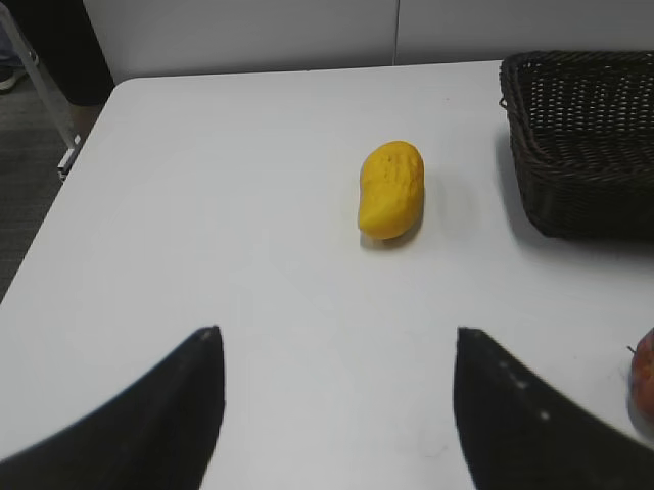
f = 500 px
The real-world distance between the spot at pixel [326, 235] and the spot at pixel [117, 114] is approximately 34.5cm.
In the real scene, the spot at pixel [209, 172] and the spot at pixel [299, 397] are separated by 28.6cm, point to point.
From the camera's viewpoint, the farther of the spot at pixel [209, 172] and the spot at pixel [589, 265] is the spot at pixel [209, 172].
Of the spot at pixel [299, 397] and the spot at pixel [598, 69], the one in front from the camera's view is the spot at pixel [299, 397].
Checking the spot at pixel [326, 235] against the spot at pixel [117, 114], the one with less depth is the spot at pixel [326, 235].
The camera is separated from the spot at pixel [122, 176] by 56.0cm.
